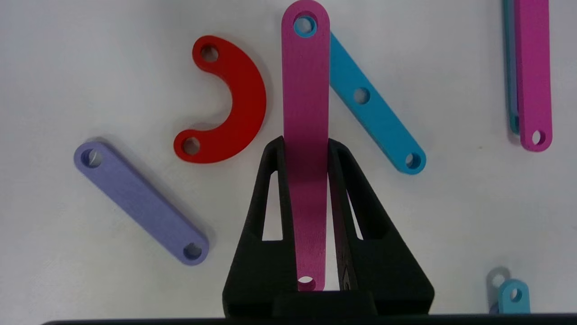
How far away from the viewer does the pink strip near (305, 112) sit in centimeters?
11.9
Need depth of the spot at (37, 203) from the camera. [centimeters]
15.4
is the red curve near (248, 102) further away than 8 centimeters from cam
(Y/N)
Y.
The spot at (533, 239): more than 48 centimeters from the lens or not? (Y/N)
N.
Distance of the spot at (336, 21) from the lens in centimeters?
17.0
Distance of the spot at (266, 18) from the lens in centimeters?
16.5
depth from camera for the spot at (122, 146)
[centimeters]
15.8
